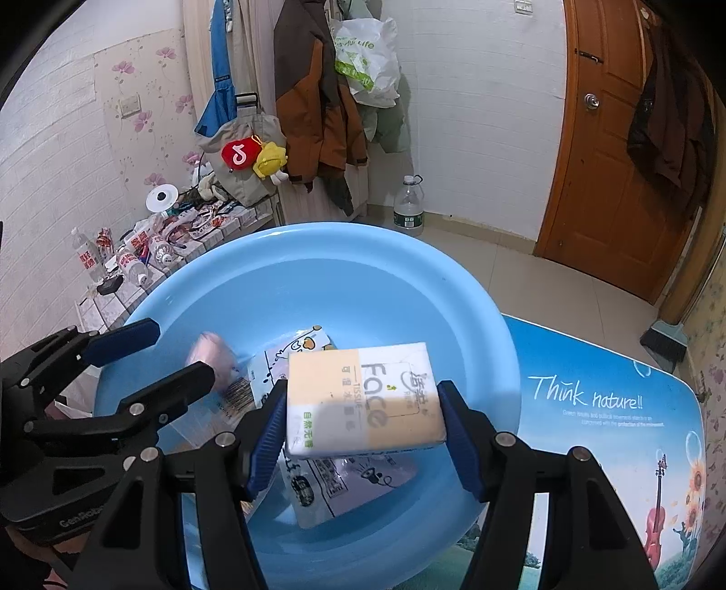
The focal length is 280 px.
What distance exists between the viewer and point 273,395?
10.2 cm

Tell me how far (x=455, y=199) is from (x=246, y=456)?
4.925ft

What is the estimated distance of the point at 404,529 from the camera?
79mm

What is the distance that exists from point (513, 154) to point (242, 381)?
1381 millimetres

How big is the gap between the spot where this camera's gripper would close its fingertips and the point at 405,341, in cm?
8.5

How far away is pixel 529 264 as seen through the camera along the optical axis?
123.0cm

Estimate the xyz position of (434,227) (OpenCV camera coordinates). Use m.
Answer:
(0.395, -0.477, 1.482)

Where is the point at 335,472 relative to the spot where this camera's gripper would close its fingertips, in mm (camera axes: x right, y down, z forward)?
(-17, 52, 6)

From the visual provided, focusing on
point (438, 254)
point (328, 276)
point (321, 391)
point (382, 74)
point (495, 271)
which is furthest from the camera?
point (495, 271)

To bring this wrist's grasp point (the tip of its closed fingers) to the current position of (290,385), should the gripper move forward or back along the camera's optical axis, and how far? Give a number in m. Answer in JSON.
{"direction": "back", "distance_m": 0.021}

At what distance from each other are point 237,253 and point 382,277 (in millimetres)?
125

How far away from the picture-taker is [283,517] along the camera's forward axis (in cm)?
13.7

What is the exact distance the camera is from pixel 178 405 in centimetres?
9.8

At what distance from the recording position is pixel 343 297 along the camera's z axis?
0.769ft

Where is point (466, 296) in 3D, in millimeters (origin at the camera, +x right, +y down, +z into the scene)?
(61, -9, 158)

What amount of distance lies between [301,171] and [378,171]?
72.7 centimetres

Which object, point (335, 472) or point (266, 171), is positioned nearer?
point (335, 472)

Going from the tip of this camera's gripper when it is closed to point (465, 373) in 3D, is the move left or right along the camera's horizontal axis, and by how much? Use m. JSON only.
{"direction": "right", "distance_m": 0.055}

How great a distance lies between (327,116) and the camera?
0.72 metres

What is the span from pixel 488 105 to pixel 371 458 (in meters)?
1.38

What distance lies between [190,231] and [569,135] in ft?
5.08

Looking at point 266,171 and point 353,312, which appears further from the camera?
point 266,171

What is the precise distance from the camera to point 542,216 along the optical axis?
1.13 meters

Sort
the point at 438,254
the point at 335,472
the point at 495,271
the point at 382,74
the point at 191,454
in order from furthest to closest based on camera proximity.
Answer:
1. the point at 495,271
2. the point at 382,74
3. the point at 438,254
4. the point at 335,472
5. the point at 191,454

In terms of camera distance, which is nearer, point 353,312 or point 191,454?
point 191,454

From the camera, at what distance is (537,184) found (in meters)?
1.04

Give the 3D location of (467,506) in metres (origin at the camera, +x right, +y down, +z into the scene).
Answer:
(0.036, 0.068, 0.075)
